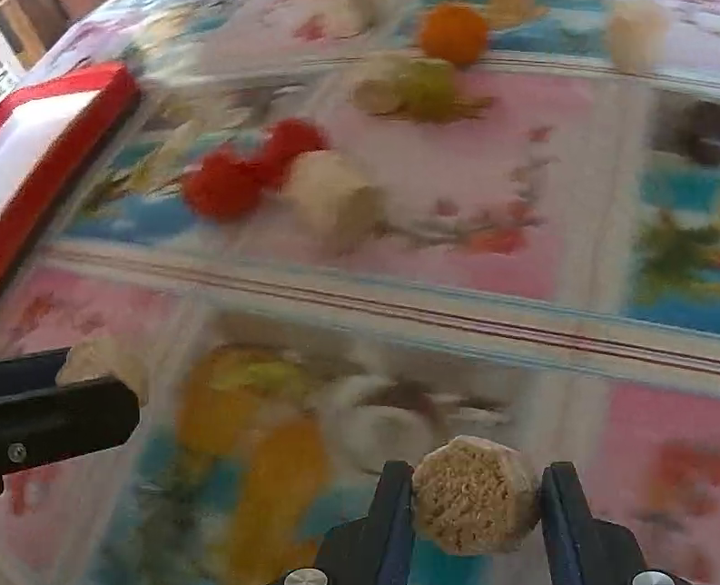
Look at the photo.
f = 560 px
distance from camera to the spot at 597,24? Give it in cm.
25.7 centimetres.
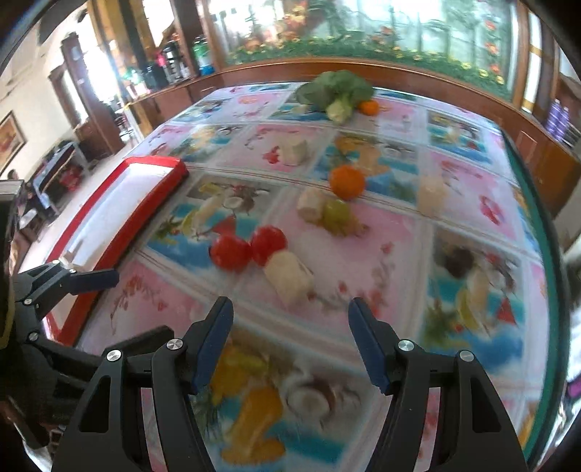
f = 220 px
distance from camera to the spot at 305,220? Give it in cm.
20.8 centimetres.
